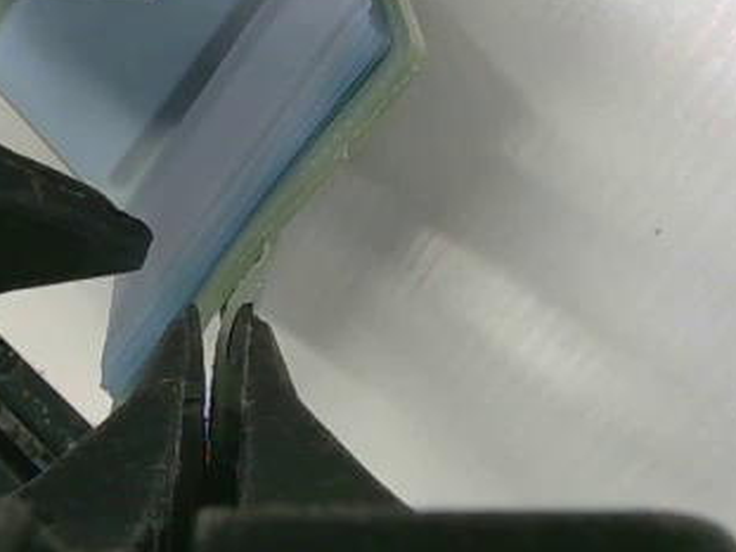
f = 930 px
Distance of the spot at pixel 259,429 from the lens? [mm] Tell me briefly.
The distance between the lens and the spot at pixel 259,429 is 98 mm.
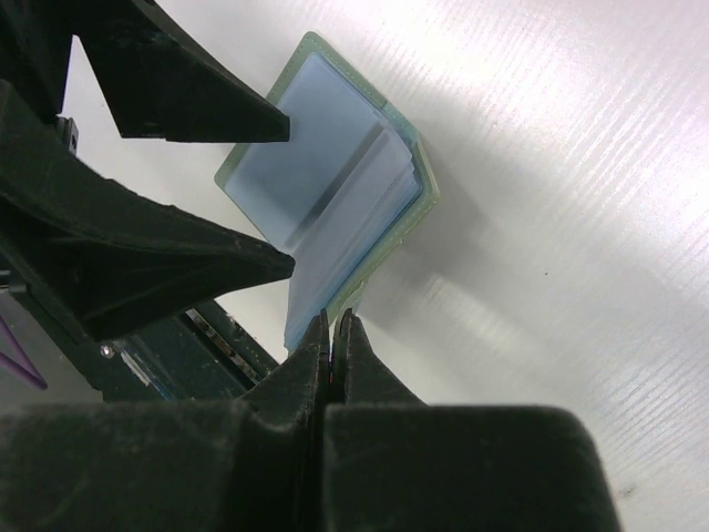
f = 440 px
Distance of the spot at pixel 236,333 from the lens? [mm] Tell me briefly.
The distance between the lens and the spot at pixel 236,333 is 289 mm.
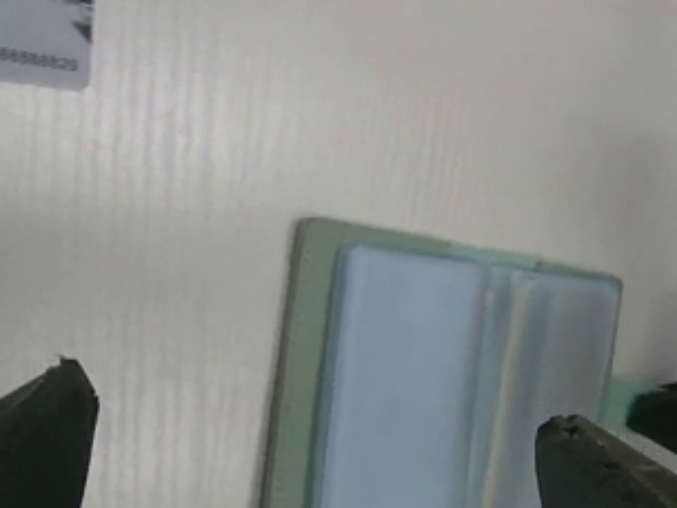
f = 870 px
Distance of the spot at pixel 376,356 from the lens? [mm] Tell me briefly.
The distance between the lens and the spot at pixel 376,356 is 258 mm.
